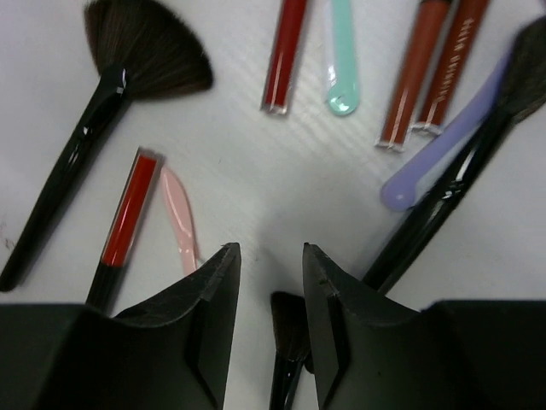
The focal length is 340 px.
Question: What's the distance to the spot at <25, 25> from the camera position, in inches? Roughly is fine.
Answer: 7 in

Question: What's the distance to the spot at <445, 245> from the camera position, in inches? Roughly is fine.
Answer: 6 in

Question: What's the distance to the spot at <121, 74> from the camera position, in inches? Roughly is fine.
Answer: 6 in

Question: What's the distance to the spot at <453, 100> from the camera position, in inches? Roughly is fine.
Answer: 6 in

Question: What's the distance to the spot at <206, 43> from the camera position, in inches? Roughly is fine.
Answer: 6 in

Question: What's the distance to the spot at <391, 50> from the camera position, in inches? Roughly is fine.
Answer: 6 in

